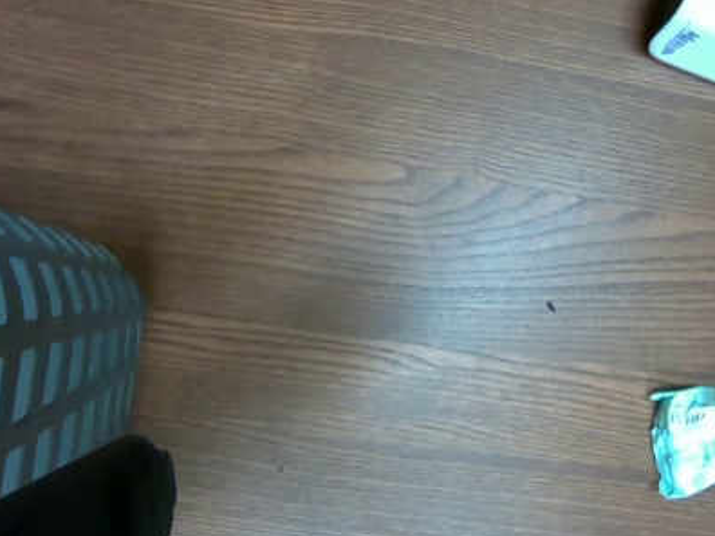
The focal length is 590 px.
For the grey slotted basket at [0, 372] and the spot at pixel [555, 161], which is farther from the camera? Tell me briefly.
The spot at pixel [555, 161], I'd say.
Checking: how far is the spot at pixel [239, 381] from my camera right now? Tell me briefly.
Somewhere near 41.3 centimeters.
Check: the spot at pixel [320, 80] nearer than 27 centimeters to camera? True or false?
False
